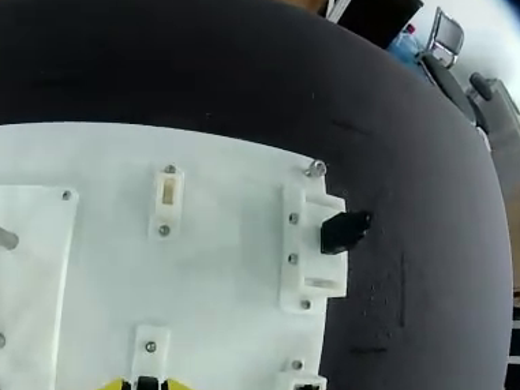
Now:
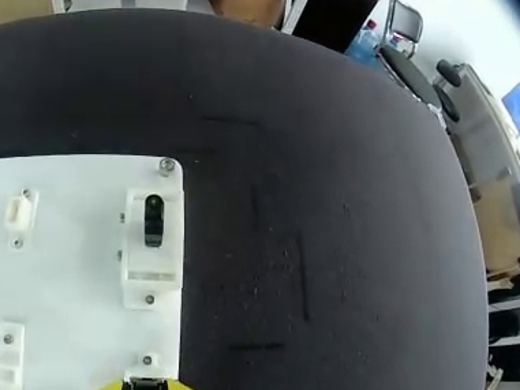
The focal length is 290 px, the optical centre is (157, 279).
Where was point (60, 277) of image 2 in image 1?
[216, 275]
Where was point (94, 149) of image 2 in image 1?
[235, 133]
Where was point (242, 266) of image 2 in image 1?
[365, 274]
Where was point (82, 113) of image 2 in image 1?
[213, 91]
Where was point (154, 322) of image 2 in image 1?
[306, 327]
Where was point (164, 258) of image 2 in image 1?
[332, 266]
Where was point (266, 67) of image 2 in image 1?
[366, 77]
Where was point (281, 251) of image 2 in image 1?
[391, 263]
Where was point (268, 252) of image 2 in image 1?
[383, 263]
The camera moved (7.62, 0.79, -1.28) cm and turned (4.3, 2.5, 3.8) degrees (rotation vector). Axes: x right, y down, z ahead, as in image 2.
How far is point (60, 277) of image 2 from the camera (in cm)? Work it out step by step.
In image 1: (216, 275)
Lens distortion: small
Without the rotation = (216, 275) rotated by (-4.3, -2.5, -3.8) degrees = (203, 293)
Shift in x = 203 - 60 = 143 px
Pixels from centre = 203 - 157 = 46 px
Depth = (focal length * move right - pixels from centre * move ahead) / shift = (290 * 7.62 - 46 * (-1.28)) / 143 = (2209.8 - (-58.88)) / 143 = 2268.68 / 143 = 15.9 cm
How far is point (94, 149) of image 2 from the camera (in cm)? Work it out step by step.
In image 1: (235, 133)
Lens distortion: too large to triangulate
Estimated depth ≈ 17.6 cm
